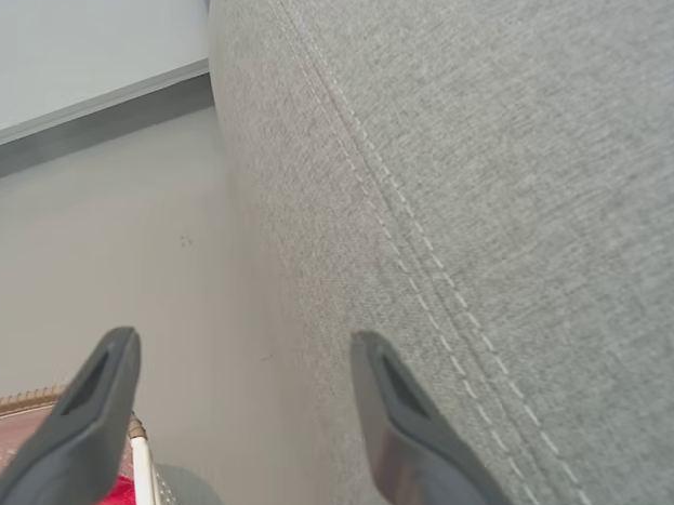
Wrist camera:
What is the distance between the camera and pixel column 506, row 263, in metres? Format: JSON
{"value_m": 0.136}
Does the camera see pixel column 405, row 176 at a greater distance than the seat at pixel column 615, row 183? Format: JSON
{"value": true}
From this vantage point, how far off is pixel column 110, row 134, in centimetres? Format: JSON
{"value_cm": 77.5}
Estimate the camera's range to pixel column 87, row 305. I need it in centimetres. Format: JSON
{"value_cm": 56.2}
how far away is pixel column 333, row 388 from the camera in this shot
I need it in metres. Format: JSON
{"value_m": 0.173}
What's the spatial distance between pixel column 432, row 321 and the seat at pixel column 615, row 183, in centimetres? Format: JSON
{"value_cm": 5.0}
